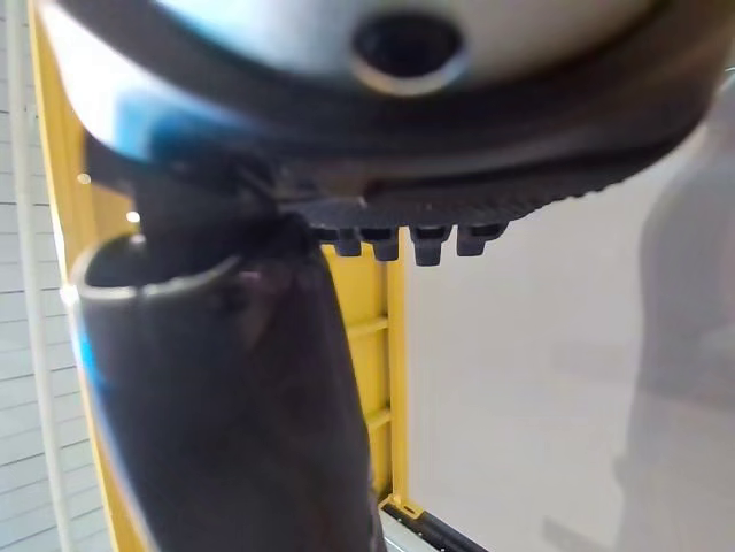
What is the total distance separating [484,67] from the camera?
0.050 metres

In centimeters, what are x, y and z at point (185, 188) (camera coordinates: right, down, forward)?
(-3.1, -1.5, 5.7)

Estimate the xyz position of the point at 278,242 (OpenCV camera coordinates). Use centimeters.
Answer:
(-1.7, -0.7, 6.1)

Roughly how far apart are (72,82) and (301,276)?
0.047m

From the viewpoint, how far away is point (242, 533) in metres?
0.061

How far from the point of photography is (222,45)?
0.048 m

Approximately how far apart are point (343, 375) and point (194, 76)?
5.7cm

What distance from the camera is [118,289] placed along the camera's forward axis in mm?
52

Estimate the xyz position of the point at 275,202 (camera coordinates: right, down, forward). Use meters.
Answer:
(-0.018, -0.014, 0.062)

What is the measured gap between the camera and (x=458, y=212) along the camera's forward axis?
70 mm

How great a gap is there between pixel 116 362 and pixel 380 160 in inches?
1.92

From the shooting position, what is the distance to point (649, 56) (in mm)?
49

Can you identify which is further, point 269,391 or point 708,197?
point 708,197

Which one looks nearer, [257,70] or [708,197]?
[257,70]

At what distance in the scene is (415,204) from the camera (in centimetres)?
6.5

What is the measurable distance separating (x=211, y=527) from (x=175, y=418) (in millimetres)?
23

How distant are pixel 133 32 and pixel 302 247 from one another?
0.124 feet

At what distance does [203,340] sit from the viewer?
0.053m

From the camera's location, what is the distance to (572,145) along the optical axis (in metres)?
0.055

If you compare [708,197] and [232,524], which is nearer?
[232,524]
